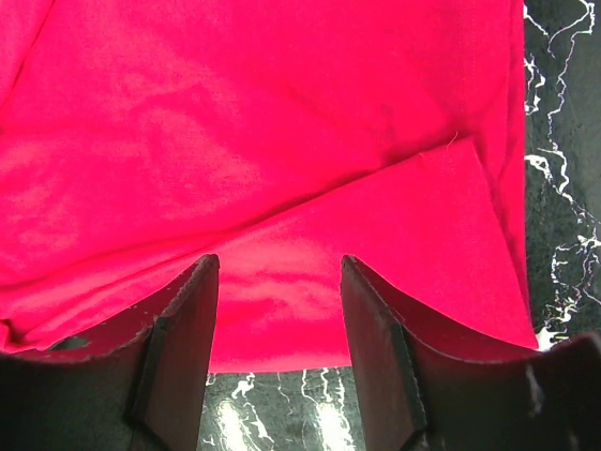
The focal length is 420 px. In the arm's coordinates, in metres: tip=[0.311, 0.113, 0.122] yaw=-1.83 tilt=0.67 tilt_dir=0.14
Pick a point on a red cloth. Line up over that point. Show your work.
Red cloth: at (281, 111)
Spot straight below the gripper: (330, 200)
Error right in the picture ≈ -0.031 m
Error up in the picture ≈ 0.050 m
Picture right, in the arm's axes = (cos(yaw), sin(yaw)) = (cos(-1.83), sin(-1.83)) = (-0.256, -0.967)
Picture up, in the arm's axes = (-sin(yaw), cos(yaw)) = (0.967, -0.256)
Move = error right × picture right + error up × picture up = -0.031 × (-0.256, -0.967) + 0.050 × (0.967, -0.256) = (0.056, 0.017) m
Goal = tip + move = (0.311, 0.113) + (0.056, 0.017) = (0.367, 0.130) m
Distance to move = √(0.056² + 0.017²) = 0.059 m
Lined up to begin with (within 0.02 m)? 0.059 ≥ 0.02, so no
